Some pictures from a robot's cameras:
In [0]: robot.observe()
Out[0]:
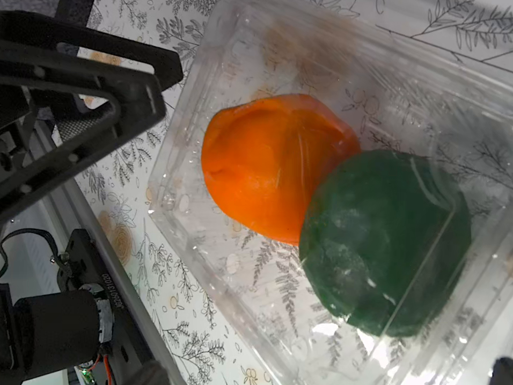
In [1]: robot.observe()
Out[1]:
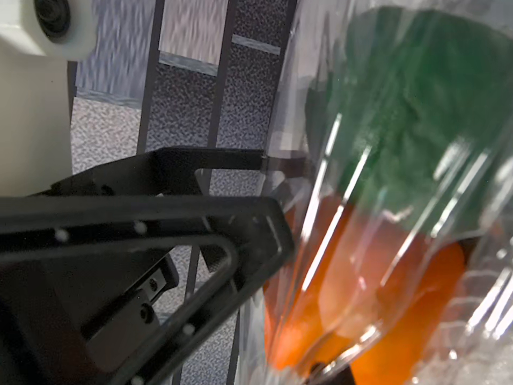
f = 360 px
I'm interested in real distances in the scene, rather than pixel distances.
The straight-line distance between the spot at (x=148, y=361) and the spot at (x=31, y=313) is 2.8 cm.
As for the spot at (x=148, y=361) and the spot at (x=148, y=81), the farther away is the spot at (x=148, y=81).
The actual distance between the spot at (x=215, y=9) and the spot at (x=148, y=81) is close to 13.3 cm.
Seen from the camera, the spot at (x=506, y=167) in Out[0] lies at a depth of 14.4 cm.
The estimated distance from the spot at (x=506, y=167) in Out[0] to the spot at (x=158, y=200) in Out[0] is 27.3 cm.
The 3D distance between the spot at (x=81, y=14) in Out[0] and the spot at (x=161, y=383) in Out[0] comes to 53.3 cm.
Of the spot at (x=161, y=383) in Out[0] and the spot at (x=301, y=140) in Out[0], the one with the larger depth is the spot at (x=301, y=140) in Out[0].
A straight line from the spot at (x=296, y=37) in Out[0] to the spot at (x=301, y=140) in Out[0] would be 10.4 cm long.
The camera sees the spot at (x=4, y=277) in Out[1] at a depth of 9.1 cm.
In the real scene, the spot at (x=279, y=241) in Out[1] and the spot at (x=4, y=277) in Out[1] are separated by 6.0 cm, point to point.
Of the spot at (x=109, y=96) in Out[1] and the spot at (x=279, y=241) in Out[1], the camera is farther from the spot at (x=109, y=96) in Out[1].
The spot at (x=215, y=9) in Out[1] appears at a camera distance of 52.2 cm.
